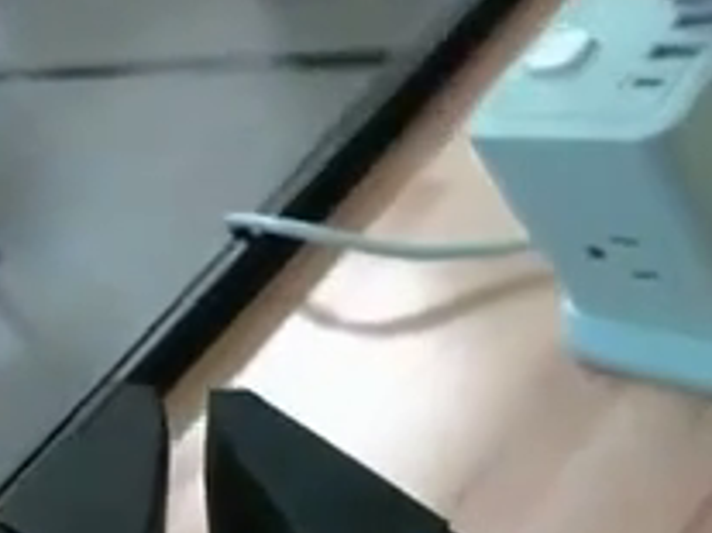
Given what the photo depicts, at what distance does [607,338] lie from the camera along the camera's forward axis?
13.84 inches

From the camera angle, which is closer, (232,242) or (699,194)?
(699,194)

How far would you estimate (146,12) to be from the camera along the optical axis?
410.0cm

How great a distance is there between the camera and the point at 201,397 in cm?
45.1

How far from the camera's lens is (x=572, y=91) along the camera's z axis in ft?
1.026

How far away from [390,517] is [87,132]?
11.603 ft

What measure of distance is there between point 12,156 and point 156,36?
654mm

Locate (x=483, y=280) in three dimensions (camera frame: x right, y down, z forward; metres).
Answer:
(0.042, 0.005, 0.419)

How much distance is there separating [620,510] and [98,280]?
2482 mm

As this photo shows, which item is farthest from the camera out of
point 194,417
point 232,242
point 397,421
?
point 232,242

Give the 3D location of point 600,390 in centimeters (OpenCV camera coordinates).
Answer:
(6.8, 3.6, 35.3)

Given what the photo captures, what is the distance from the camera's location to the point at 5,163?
12.093 feet

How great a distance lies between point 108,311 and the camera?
2.548m

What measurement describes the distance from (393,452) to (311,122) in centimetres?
241.1

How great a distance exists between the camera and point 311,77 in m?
2.935

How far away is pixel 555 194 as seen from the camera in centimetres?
31.9

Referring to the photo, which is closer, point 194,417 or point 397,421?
point 397,421

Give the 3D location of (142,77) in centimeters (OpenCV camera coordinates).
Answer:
(-69.9, -62.6, 362.8)

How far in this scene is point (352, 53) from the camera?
9.511ft

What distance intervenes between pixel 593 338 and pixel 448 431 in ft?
0.172

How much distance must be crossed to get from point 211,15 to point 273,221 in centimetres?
333.4

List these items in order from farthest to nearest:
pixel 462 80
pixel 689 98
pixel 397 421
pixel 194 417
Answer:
pixel 462 80 → pixel 194 417 → pixel 397 421 → pixel 689 98

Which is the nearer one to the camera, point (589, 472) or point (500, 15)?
point (589, 472)
